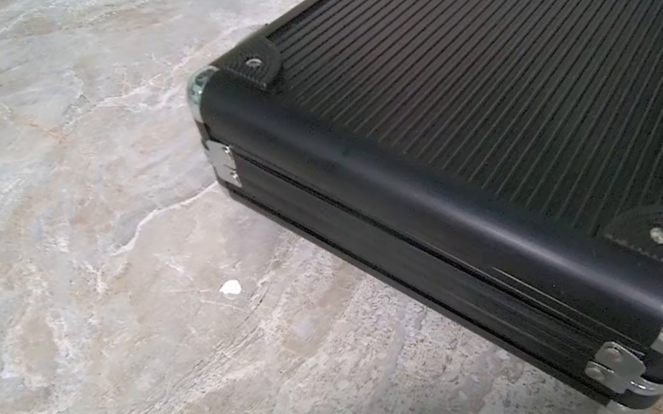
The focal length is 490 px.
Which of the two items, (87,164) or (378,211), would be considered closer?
(378,211)

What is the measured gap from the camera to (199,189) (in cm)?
25.8

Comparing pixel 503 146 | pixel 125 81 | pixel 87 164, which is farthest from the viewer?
pixel 125 81

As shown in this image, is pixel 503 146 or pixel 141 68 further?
pixel 141 68

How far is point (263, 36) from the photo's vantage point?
222mm

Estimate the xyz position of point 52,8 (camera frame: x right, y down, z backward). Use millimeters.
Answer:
(-189, -127, -388)

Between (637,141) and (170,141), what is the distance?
0.229m

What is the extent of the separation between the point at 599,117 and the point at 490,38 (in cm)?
6.2

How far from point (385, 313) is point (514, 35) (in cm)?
12.8

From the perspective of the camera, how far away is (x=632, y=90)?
0.601 ft

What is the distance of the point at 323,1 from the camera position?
24.3 centimetres

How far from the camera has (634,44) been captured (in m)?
0.203

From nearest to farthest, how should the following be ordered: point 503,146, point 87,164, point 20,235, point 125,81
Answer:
point 503,146 < point 20,235 < point 87,164 < point 125,81

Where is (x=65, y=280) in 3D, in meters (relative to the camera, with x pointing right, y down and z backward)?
(-0.111, 0.030, -0.229)

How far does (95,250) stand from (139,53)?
0.153m

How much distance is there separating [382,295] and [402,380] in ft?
0.120

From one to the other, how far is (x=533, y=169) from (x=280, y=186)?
0.099 meters

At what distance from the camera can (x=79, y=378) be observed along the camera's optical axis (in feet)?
0.648

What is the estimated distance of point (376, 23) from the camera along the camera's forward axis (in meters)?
0.227

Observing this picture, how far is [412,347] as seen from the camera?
0.189 m

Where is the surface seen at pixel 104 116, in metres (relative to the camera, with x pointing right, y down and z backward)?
(-0.123, -0.046, -0.303)

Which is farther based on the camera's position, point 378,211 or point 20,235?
point 20,235

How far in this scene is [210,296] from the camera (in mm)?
215
